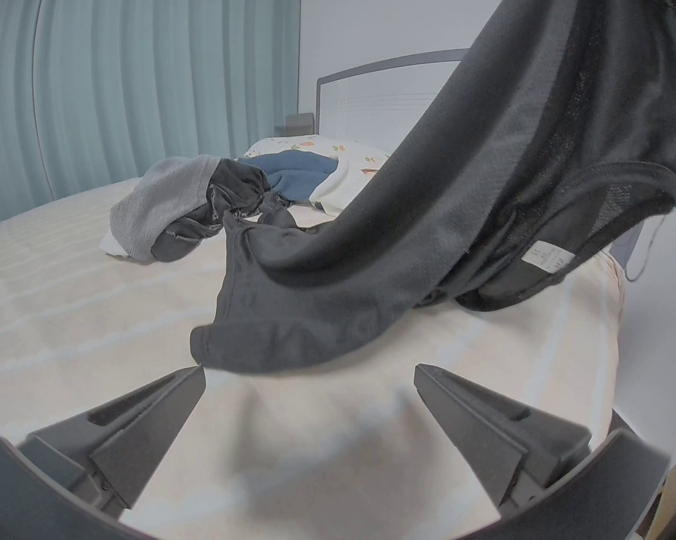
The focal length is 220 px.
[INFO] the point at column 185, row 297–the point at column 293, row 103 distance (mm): 1670
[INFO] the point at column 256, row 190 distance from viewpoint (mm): 384
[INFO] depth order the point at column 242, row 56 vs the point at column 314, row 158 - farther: point at column 242, row 56
